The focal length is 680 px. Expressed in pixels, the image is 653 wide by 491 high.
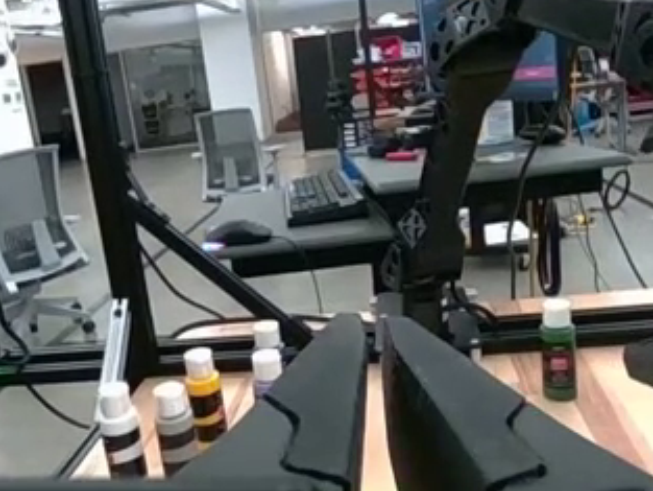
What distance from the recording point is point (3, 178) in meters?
3.201

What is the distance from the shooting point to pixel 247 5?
513.4 centimetres

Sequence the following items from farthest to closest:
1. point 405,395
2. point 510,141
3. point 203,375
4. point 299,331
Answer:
point 510,141
point 299,331
point 203,375
point 405,395

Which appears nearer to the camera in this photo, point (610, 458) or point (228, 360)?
point (610, 458)

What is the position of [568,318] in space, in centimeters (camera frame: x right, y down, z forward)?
(24.5, 7.4, 69.8)

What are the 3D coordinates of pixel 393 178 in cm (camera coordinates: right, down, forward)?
(12.7, -12.9, 131.4)

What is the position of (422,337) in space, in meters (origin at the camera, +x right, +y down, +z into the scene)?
(0.013, 0.013, 0.096)

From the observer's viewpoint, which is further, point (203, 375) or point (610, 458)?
point (203, 375)

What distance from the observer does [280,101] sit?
5.308m

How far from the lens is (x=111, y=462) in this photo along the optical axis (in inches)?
24.28

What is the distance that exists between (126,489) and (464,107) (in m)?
0.646

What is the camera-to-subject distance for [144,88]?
16.992ft

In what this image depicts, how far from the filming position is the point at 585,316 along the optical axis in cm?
87.8

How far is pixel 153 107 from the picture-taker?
521.6cm

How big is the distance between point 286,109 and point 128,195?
15.148 feet

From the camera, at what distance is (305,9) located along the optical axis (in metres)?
5.161

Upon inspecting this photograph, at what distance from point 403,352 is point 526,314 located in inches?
33.49

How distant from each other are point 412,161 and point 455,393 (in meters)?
1.433

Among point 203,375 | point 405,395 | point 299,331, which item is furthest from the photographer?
point 299,331

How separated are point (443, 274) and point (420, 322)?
75 mm

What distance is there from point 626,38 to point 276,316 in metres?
0.554

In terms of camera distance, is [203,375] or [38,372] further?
[38,372]

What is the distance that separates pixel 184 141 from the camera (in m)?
5.335
